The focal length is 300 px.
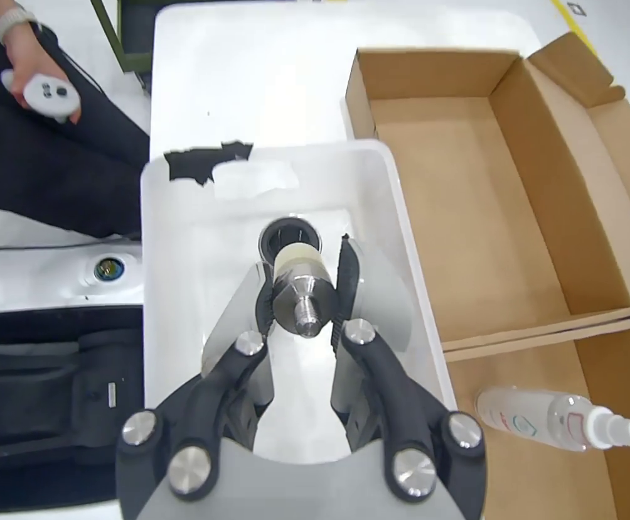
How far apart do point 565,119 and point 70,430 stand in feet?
2.93

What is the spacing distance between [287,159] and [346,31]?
1.024 feet

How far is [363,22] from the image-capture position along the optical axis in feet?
1.41

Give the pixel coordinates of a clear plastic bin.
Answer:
[375, 196]

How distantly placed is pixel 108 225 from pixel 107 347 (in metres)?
0.24

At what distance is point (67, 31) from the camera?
1085 mm

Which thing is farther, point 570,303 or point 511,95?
point 511,95

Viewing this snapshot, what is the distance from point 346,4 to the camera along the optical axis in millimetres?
439

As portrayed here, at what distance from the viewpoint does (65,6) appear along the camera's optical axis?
44.27 inches

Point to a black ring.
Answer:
(292, 235)

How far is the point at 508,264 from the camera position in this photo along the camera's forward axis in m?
0.33

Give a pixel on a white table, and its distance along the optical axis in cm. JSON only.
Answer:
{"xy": [237, 71], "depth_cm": 38.3}

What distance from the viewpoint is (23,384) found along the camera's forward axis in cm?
49.7

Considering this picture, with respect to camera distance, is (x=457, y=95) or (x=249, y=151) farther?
(x=457, y=95)

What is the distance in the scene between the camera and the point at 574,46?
33.0 cm

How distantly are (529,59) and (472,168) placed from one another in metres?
0.15

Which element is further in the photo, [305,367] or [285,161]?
[305,367]

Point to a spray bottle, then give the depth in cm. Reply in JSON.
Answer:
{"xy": [541, 416], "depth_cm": 20.2}

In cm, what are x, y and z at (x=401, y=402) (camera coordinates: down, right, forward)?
(3.4, 2.1, 7.0)

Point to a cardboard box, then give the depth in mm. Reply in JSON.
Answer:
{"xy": [551, 509], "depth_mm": 254}

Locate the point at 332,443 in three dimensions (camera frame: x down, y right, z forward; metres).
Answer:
(0.164, 0.015, 0.263)

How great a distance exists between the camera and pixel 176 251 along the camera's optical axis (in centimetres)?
30.0
